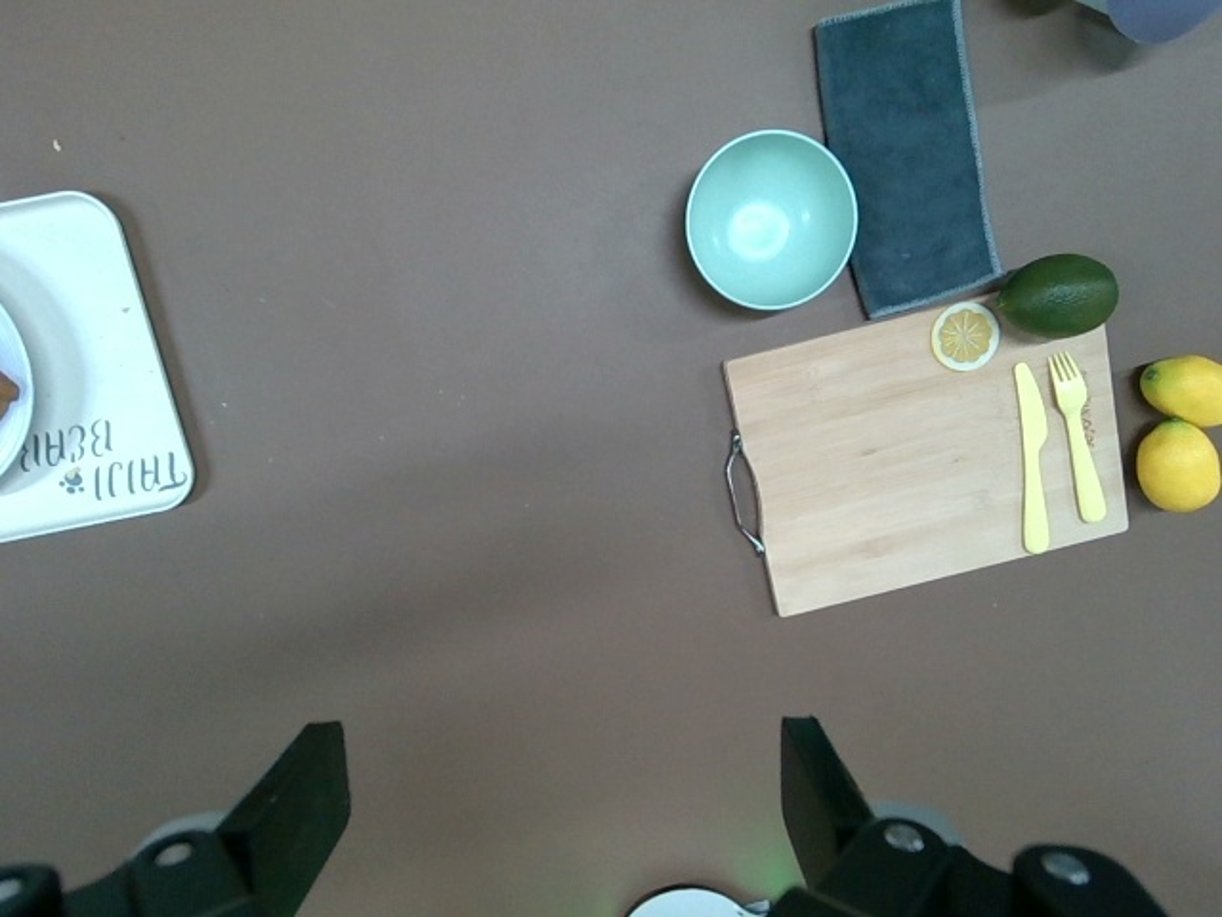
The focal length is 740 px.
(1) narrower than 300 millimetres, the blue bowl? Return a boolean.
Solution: True
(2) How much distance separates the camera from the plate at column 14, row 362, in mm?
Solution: 604 millimetres.
